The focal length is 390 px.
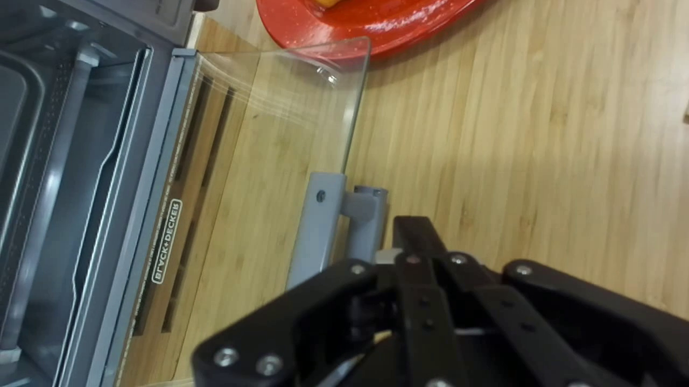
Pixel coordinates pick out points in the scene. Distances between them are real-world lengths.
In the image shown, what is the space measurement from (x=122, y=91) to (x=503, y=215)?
11.71 inches

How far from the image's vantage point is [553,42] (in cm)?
21.8

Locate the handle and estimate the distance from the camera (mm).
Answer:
[367, 223], 240 mm

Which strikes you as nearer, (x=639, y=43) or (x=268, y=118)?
(x=639, y=43)

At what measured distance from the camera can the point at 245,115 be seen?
362 millimetres

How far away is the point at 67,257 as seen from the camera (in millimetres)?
333

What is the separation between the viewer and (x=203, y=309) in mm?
339

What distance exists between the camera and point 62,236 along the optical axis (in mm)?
339

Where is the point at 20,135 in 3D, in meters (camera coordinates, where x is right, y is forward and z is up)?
(-0.381, 0.464, 0.071)

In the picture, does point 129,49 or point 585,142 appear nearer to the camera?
point 585,142

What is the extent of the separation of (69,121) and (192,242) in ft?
0.524

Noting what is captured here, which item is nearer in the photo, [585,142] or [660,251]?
[660,251]

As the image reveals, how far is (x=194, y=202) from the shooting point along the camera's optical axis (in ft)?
1.127

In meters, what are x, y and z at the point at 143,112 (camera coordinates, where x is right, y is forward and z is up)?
(-0.159, 0.314, 0.066)

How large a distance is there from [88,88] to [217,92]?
119 millimetres

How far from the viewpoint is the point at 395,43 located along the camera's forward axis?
25.7cm

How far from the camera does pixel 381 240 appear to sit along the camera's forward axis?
25.5 centimetres

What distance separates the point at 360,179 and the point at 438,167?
0.189ft

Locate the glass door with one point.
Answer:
[291,119]
